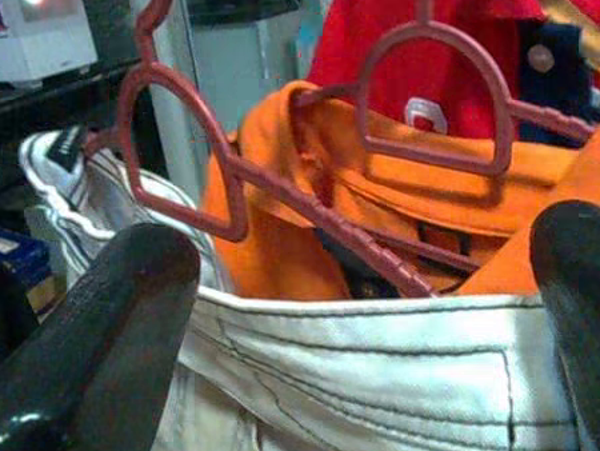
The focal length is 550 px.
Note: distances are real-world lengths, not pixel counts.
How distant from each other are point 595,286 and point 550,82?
6.57 inches

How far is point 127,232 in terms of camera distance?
3.71 inches

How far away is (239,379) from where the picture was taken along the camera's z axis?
161mm

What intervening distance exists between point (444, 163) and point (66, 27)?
1.038 metres

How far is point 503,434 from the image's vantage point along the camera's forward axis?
0.348 ft

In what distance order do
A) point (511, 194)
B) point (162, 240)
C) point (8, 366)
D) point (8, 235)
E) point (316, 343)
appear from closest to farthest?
point (8, 366), point (162, 240), point (316, 343), point (511, 194), point (8, 235)

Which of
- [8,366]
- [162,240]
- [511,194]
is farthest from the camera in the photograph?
[511,194]

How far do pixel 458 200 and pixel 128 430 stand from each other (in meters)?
0.167

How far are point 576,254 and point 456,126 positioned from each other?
0.536 ft

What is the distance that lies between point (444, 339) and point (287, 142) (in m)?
0.152

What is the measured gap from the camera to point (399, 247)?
0.221 metres

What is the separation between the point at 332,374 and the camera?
0.127m

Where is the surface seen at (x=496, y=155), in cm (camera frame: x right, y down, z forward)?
(7.5, -2.7, 20.2)

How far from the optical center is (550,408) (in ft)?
0.324

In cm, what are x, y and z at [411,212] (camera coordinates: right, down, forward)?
(4.7, -0.5, 22.4)

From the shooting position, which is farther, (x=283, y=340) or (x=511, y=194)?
(x=511, y=194)

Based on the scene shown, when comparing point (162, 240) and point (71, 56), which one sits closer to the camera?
point (162, 240)

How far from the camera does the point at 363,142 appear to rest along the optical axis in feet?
0.769

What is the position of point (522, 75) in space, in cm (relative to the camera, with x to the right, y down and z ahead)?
(9.4, -6.3, 22.2)

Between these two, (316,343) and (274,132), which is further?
(274,132)

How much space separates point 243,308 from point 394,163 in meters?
0.119

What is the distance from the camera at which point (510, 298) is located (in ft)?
0.324

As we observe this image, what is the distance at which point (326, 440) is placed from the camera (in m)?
0.144
